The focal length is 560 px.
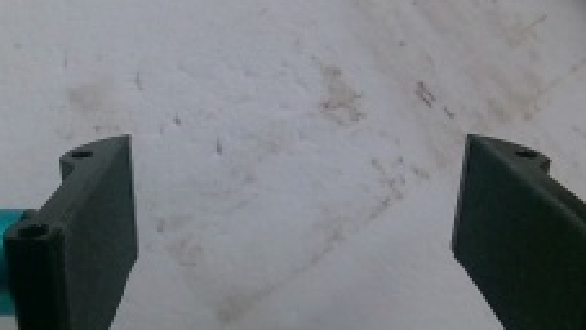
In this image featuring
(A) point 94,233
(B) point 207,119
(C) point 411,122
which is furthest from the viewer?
(C) point 411,122

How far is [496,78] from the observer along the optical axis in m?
0.200

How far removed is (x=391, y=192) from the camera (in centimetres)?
16.5

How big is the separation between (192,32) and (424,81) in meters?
0.078

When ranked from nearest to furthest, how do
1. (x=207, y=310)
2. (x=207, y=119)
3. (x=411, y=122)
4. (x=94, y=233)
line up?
1. (x=94, y=233)
2. (x=207, y=310)
3. (x=207, y=119)
4. (x=411, y=122)

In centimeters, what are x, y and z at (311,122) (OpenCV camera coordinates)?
(0.5, -1.3, 16.9)

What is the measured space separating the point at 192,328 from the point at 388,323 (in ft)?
0.165

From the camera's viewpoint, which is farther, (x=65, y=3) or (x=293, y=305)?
(x=65, y=3)

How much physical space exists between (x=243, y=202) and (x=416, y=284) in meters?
0.051

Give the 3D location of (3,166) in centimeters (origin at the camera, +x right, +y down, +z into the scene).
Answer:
(-7.2, 0.0, 13.4)

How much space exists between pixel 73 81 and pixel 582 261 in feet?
0.423

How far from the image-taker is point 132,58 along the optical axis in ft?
0.529

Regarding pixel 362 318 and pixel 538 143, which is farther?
pixel 538 143

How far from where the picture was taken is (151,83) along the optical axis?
159mm

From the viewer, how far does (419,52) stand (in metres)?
0.196

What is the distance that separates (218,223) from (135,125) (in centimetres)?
3.6

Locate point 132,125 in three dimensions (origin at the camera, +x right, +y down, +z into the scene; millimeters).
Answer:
(-44, -11, 151)

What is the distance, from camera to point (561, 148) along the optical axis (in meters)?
0.193

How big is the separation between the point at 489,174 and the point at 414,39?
0.347 feet

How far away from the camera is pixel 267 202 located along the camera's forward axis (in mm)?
151

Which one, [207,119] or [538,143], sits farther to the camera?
[538,143]

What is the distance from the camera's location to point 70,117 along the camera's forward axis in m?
0.146

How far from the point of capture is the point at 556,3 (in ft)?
0.765
